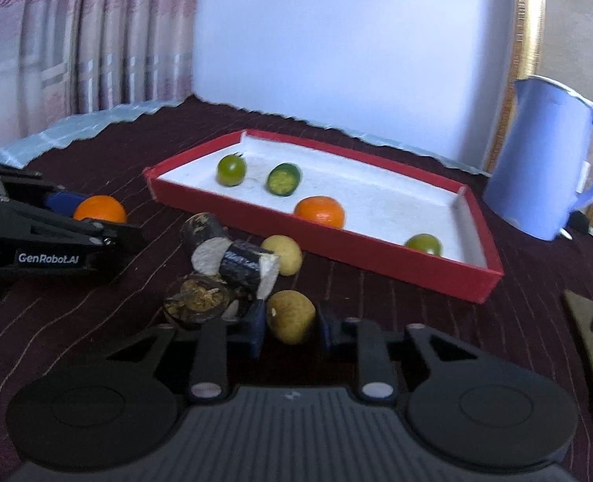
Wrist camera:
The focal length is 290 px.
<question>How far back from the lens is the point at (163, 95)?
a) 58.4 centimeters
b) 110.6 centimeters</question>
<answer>b)</answer>
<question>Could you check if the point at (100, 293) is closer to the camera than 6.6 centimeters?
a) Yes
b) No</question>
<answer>b)</answer>
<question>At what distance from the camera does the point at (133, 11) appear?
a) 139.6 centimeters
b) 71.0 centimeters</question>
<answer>b)</answer>
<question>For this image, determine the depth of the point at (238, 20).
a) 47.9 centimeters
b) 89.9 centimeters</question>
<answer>b)</answer>
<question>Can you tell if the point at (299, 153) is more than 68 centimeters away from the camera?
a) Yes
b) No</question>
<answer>b)</answer>
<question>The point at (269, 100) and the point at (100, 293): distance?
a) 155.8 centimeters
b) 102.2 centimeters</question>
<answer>b)</answer>
